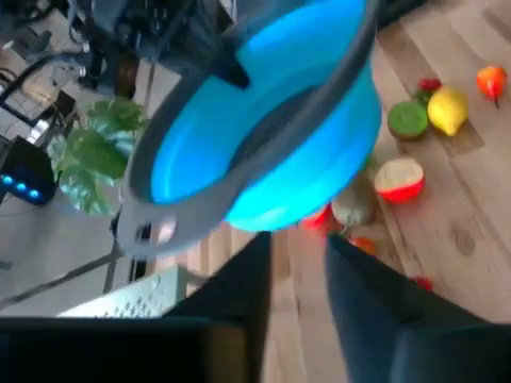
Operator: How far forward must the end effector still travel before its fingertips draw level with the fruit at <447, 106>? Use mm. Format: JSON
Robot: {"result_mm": 317}
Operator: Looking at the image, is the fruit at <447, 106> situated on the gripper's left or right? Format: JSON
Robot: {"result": "right"}
